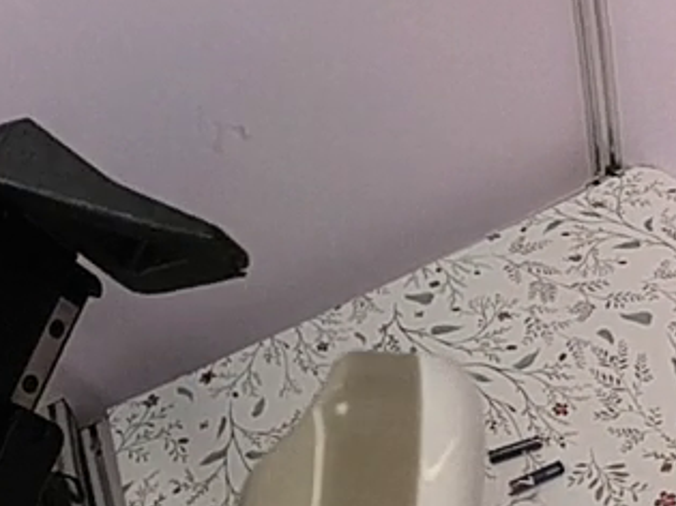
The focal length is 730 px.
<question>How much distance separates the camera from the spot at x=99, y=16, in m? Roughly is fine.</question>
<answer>0.62 m</answer>
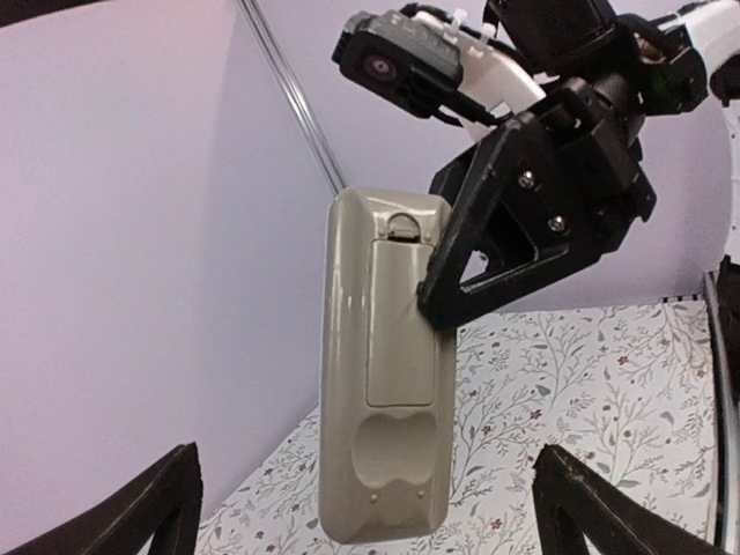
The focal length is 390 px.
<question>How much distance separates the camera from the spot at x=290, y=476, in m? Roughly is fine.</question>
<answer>0.61 m</answer>
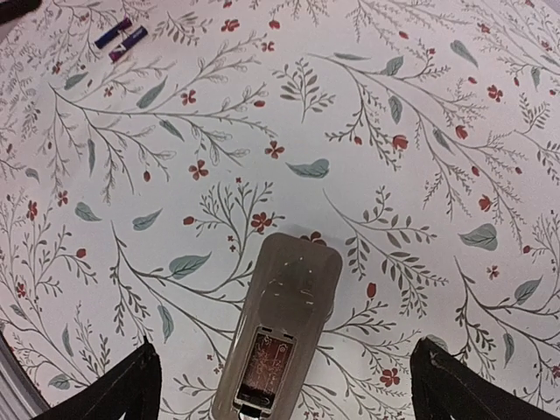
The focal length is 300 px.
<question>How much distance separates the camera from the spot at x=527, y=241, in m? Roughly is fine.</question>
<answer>0.17 m</answer>
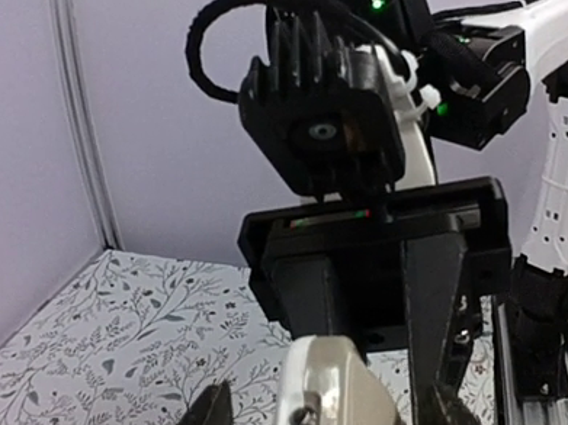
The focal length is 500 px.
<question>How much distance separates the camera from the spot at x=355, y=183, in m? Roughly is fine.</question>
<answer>0.15 m</answer>
